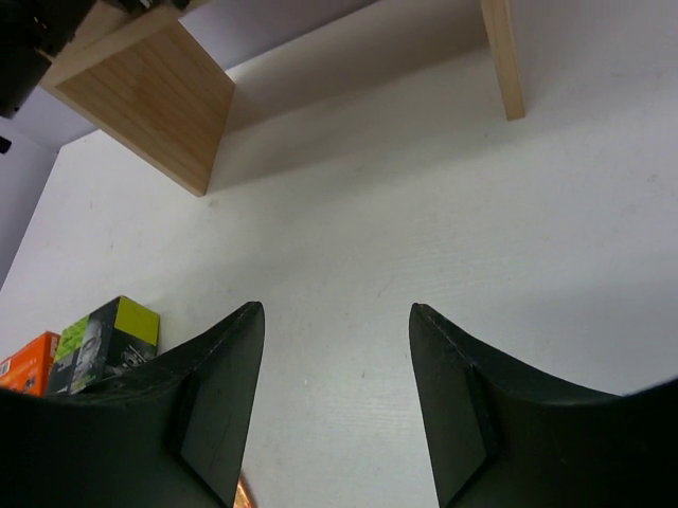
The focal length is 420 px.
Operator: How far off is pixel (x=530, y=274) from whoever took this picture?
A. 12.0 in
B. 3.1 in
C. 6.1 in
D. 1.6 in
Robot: A. 12.0 in
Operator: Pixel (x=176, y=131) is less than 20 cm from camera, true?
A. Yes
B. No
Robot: B. No
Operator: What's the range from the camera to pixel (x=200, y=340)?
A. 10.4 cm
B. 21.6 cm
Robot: A. 10.4 cm
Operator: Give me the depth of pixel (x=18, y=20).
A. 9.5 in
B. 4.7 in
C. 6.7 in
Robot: A. 9.5 in
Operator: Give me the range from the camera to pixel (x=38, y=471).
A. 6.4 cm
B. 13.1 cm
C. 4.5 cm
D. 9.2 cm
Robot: C. 4.5 cm
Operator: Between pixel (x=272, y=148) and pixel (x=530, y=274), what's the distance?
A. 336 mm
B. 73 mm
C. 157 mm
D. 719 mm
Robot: A. 336 mm
